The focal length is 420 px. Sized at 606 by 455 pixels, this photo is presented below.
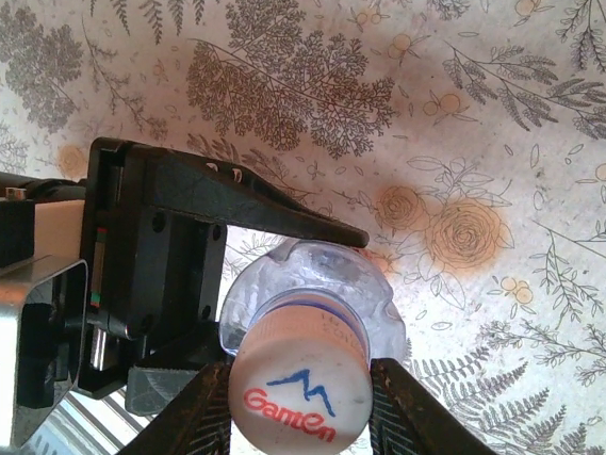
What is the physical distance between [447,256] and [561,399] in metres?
0.102

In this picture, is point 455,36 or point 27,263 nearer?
point 27,263

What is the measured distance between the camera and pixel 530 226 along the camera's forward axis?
0.235m

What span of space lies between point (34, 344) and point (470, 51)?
25.2cm

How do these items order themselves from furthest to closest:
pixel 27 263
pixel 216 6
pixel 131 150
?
pixel 216 6 → pixel 131 150 → pixel 27 263

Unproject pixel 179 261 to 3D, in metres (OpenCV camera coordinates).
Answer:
(-0.053, 0.015, 0.175)

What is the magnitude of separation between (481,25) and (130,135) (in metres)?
0.259

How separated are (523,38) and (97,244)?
0.781 ft

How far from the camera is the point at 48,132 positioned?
36.1 centimetres

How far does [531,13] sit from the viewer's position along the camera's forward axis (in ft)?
0.751

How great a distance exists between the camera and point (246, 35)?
28.8 cm

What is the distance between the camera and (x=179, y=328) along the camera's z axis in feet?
0.596

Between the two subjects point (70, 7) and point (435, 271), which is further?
point (70, 7)

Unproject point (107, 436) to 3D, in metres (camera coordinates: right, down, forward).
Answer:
(-0.176, 0.187, 0.358)

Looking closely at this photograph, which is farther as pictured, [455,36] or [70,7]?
[70,7]

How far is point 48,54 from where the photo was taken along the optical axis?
13.95 inches

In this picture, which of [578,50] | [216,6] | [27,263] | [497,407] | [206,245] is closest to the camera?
[27,263]

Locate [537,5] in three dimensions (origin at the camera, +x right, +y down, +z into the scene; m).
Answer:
(0.126, -0.119, 0.228)

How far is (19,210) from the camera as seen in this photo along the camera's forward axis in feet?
0.358

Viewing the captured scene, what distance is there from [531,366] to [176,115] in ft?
0.955

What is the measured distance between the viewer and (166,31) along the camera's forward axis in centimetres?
31.1

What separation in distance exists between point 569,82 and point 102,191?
0.775ft

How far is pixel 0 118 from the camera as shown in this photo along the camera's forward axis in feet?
1.250
